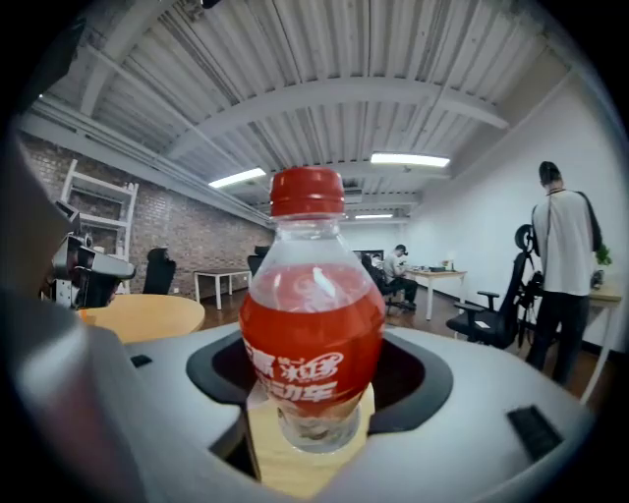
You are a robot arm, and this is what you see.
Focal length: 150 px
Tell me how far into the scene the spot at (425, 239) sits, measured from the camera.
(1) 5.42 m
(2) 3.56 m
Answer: 2
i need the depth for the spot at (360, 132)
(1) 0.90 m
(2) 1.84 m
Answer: 2
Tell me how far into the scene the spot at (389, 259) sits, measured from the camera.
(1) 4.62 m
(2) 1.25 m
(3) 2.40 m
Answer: 3
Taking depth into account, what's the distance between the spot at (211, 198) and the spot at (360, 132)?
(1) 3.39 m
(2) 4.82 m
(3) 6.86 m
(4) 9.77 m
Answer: 1
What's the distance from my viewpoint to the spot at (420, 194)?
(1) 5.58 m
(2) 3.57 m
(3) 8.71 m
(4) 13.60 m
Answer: 2
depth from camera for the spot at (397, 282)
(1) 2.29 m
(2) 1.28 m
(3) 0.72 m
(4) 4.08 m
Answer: 1
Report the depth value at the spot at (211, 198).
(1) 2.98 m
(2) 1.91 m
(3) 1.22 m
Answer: 1
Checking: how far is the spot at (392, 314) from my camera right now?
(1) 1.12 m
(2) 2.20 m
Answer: 2
